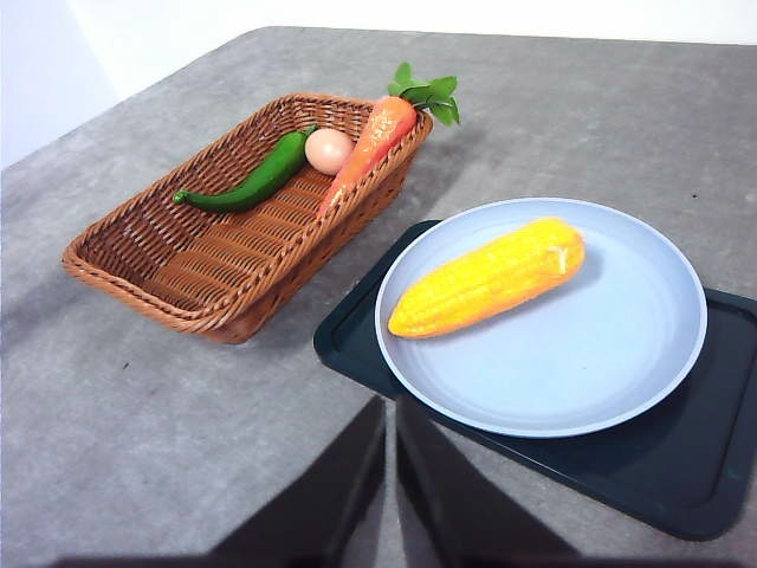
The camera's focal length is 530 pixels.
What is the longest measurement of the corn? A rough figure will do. Around 14 centimetres.
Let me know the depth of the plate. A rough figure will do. Around 33 centimetres.
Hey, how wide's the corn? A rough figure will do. Around 4 centimetres.
